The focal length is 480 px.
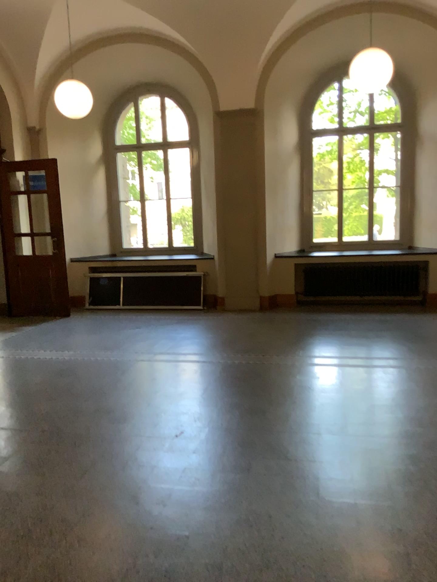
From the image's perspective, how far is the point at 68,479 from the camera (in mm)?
2871

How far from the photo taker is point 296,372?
4.68 m

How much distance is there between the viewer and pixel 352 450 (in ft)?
10.2

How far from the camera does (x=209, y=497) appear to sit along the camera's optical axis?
2627mm

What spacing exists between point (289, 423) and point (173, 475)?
3.43 feet

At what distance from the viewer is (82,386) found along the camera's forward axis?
4.51 m

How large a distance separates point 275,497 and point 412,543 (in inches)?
27.5

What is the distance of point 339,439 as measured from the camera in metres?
3.28

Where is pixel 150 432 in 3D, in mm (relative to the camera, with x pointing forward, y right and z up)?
(3500, -489, -1070)

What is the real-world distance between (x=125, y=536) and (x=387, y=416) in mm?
2165

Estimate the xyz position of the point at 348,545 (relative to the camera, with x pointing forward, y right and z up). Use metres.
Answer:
(2.20, 0.60, -1.19)

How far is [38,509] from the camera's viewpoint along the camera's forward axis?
8.46ft

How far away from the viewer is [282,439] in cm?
330

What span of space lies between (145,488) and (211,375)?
2.03m

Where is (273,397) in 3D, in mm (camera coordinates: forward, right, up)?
(4070, 469, -956)

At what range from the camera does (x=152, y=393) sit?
14.1 feet
